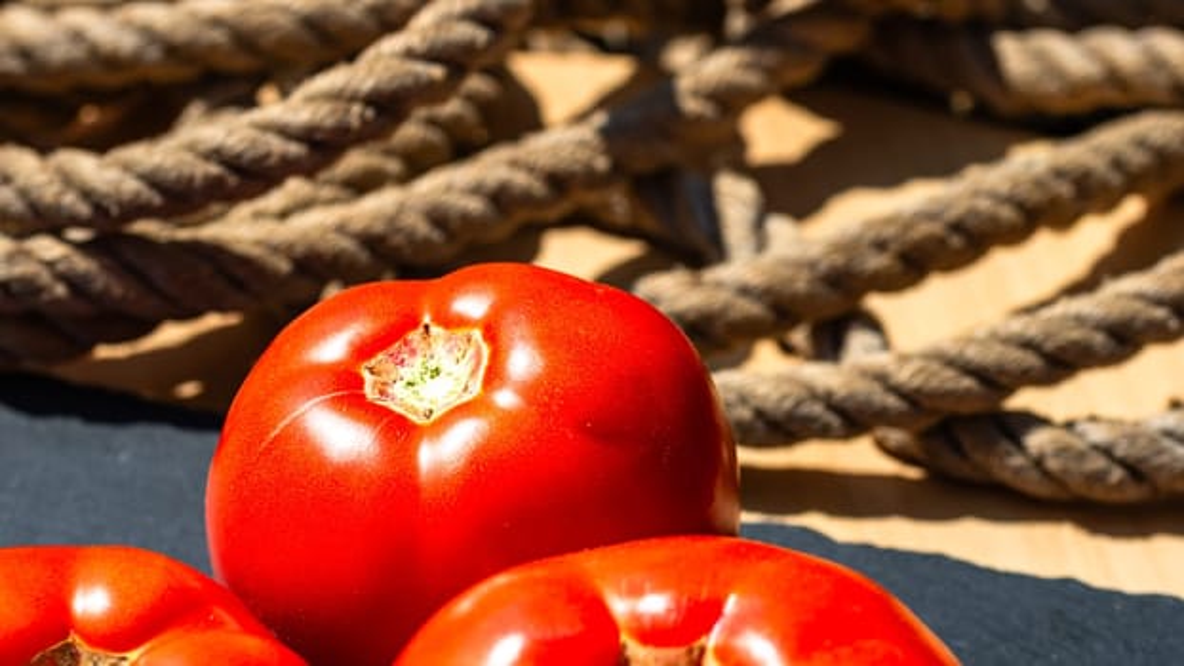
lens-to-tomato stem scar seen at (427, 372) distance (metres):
0.491
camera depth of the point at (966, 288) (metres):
0.674
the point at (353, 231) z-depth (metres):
0.630
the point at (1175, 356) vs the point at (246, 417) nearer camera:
point at (246, 417)
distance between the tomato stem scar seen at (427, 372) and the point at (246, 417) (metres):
0.030
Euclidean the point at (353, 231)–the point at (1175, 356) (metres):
0.170
